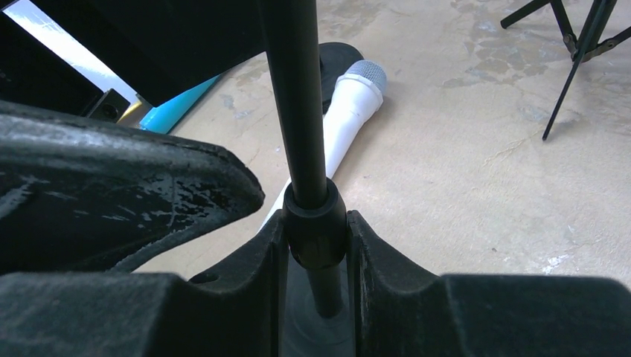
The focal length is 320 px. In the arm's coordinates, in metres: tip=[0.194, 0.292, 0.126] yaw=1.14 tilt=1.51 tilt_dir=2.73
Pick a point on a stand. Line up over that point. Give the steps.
Stand: at (597, 18)
Going straight down, the gripper lands at: (371, 290)
Gap right in the image ≈ 0.191 m
Gap up in the image ≈ 0.152 m
Image right, in the arm's axes = (cos(yaw), sin(yaw)) = (cos(1.14), sin(1.14)) = (0.418, 0.909)
Image up, in the arm's axes = (-sin(yaw), cos(yaw)) = (-0.909, 0.418)
Move = gap right · image right + gap up · image up = 0.191 · (0.418, 0.909) + 0.152 · (-0.909, 0.418) = (-0.058, 0.237) m
Target = tip + move = (0.194, 0.292) + (-0.058, 0.237) = (0.136, 0.529) m
Distance to move = √((-0.058)² + 0.237²) = 0.244 m
Lined up before moving (within 0.02 m)? 0.244 ≥ 0.02, so no
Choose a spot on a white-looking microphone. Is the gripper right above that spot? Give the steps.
White-looking microphone: at (360, 85)
Going straight down, the gripper lands at: (371, 290)
Gap right in the image ≈ 0.017 m, after correcting for the viewing angle (in raw pixels, the point is left of the landing spot)
Gap up in the image ≈ 0.171 m
Image right, in the arm's axes = (cos(yaw), sin(yaw)) = (cos(1.14), sin(1.14)) = (0.418, 0.909)
Image up, in the arm's axes = (-sin(yaw), cos(yaw)) = (-0.909, 0.418)
Move = gap right · image right + gap up · image up = 0.017 · (0.418, 0.909) + 0.171 · (-0.909, 0.418) = (-0.148, 0.087) m
Target = tip + move = (0.194, 0.292) + (-0.148, 0.087) = (0.046, 0.379) m
Distance to move = √((-0.148)² + 0.087²) = 0.172 m
Lined up (within 0.02 m)? 0.172 ≥ 0.02, so no
